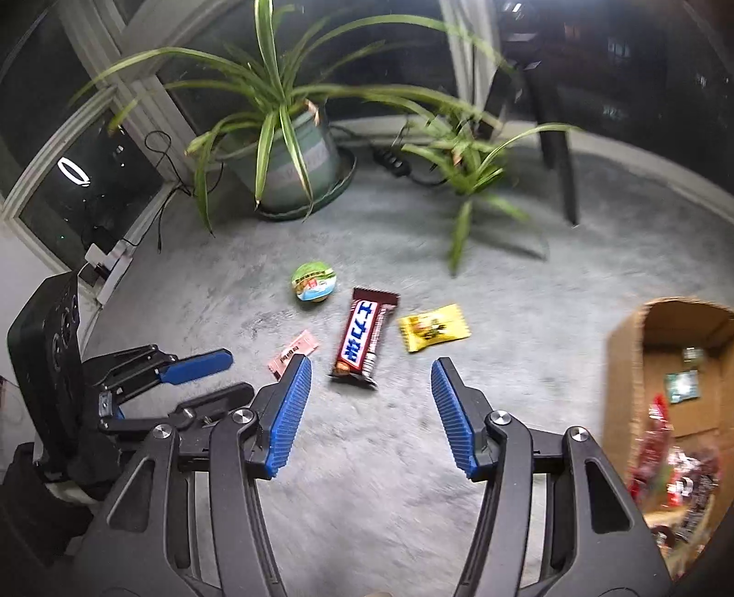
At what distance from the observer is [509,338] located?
0.631 feet

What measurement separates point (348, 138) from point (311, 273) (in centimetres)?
27.1

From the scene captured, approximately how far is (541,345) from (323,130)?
310 mm

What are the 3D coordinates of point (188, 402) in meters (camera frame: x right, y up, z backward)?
(-0.108, -0.068, -0.136)

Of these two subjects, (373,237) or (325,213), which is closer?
(373,237)

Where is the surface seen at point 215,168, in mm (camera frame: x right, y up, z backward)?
(-364, 291, -562)

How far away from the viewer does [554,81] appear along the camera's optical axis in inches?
5.37

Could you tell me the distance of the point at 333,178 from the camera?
332 millimetres

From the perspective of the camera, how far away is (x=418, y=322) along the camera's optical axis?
0.212m

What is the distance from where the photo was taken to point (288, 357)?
236 mm

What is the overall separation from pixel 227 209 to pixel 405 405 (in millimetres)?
410

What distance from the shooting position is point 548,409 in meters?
0.155

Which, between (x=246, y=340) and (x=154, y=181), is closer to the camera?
(x=246, y=340)

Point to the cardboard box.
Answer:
(661, 367)

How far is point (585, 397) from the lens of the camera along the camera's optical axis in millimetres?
148

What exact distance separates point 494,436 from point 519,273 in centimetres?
18.2

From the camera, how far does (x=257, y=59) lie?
0.687 ft

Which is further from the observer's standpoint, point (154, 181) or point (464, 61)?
point (154, 181)
